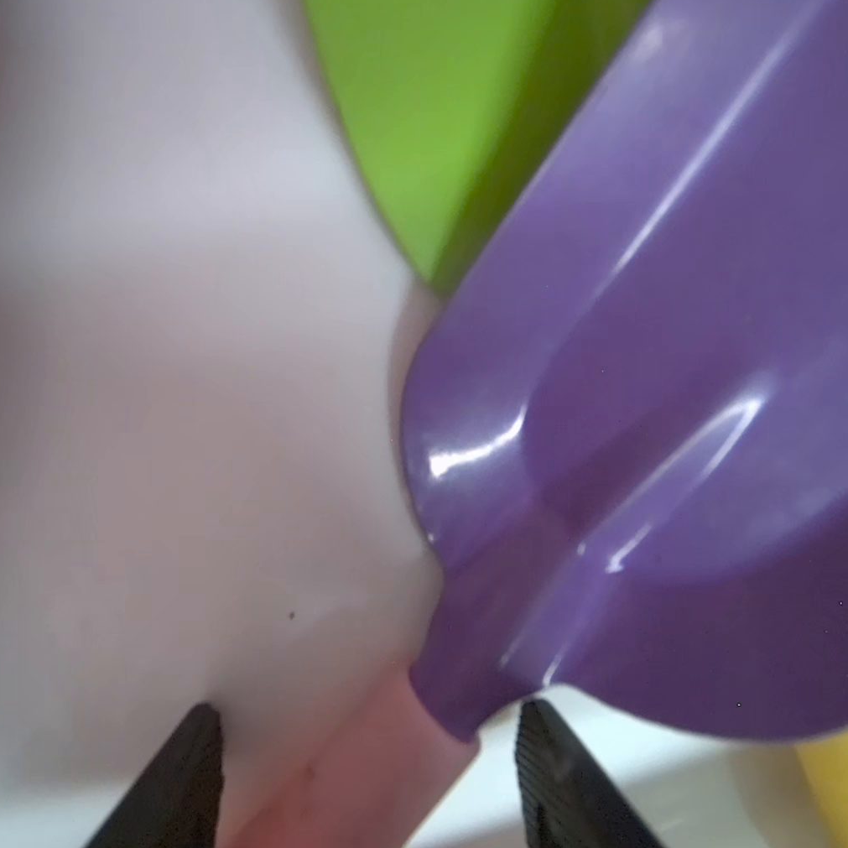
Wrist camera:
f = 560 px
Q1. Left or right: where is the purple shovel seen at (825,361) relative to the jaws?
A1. right

